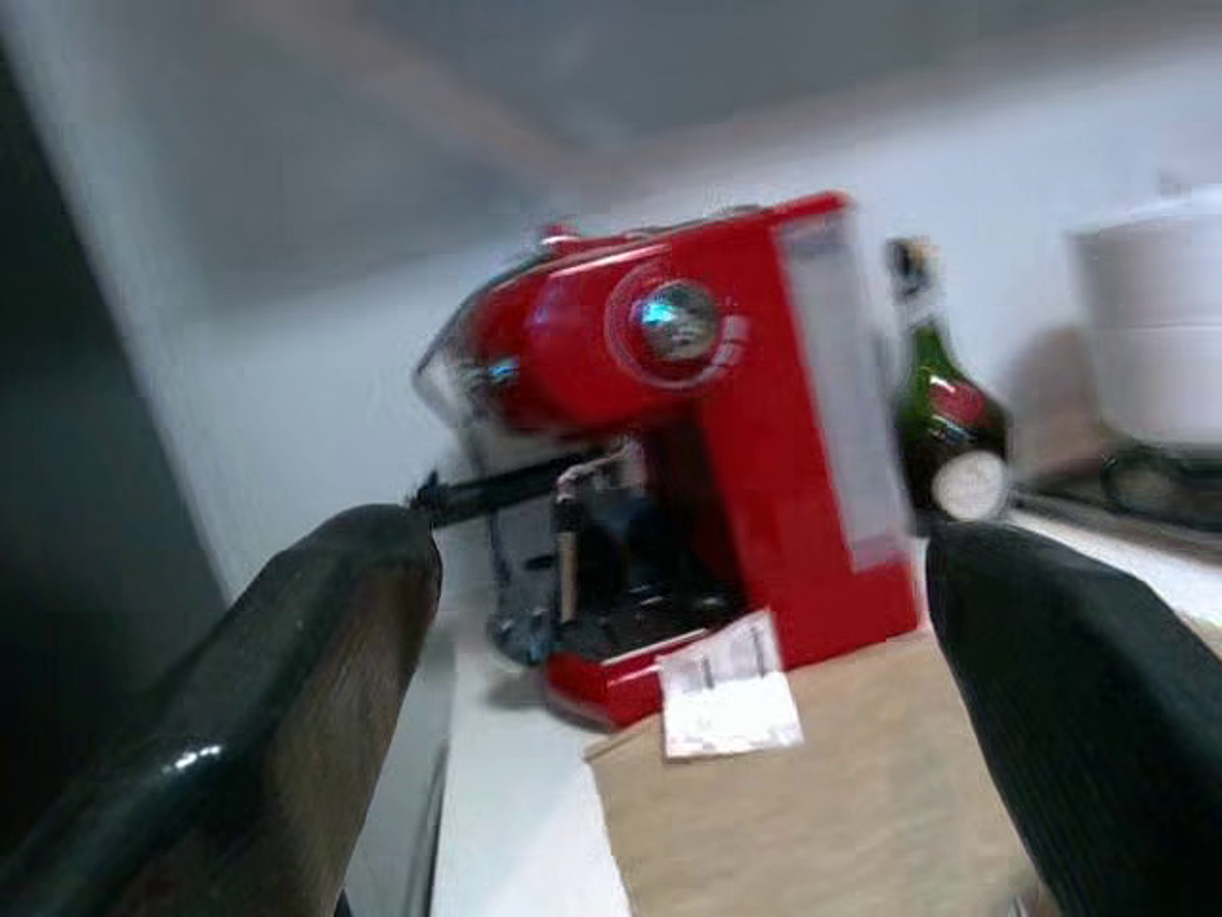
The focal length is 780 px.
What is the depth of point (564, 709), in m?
0.494
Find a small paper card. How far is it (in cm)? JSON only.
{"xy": [722, 698], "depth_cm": 43.1}
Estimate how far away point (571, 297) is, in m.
0.416
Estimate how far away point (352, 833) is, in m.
0.075
